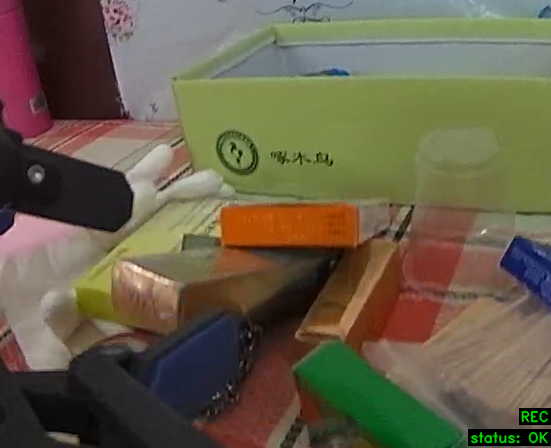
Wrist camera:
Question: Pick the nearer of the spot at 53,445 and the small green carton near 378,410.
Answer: spot at 53,445

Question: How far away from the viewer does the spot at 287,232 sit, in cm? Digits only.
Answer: 28.2

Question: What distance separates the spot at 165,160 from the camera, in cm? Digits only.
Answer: 44.3

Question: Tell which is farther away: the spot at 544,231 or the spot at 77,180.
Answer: spot at 544,231

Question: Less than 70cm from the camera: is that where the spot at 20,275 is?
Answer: yep

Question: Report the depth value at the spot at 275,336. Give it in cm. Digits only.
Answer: 31.1

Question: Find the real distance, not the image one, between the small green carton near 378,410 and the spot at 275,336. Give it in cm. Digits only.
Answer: 13.4

